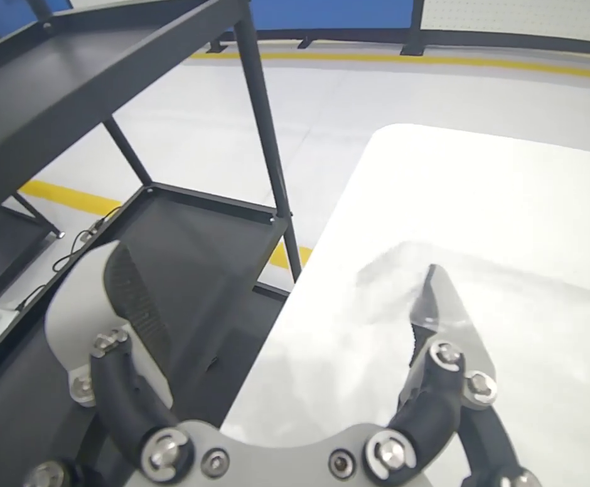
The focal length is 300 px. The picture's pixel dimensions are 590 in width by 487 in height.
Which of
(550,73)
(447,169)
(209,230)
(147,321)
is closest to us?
(147,321)

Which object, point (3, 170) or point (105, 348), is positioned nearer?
point (105, 348)

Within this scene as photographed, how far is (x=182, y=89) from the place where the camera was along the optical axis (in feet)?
6.476

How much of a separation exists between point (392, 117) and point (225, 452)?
1.642 m

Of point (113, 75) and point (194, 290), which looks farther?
point (194, 290)

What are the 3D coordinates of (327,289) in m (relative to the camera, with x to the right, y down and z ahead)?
(0.022, 0.031, 0.205)

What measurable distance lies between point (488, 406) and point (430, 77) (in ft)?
6.481

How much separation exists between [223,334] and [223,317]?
28 millimetres

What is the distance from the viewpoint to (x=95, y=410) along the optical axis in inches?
2.93

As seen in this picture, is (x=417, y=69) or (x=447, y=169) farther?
(x=417, y=69)

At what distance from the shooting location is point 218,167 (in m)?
1.389

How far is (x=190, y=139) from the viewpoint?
157.8 cm

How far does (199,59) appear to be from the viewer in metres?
2.263

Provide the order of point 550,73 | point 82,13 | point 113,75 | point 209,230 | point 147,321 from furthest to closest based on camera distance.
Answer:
point 550,73 > point 209,230 > point 82,13 > point 113,75 > point 147,321

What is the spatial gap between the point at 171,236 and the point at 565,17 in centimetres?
223.2

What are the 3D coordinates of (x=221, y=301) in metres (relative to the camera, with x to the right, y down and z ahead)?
(-0.120, 0.096, 0.485)

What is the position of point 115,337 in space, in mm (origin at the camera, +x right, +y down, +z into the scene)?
(-51, 27, 81)

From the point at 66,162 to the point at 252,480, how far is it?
211.5 cm

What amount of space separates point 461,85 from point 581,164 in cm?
167.0

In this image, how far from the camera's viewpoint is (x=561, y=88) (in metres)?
1.481

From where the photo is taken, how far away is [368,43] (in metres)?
2.047

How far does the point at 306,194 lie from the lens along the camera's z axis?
3.993 ft

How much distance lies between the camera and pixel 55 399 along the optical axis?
1.404 ft
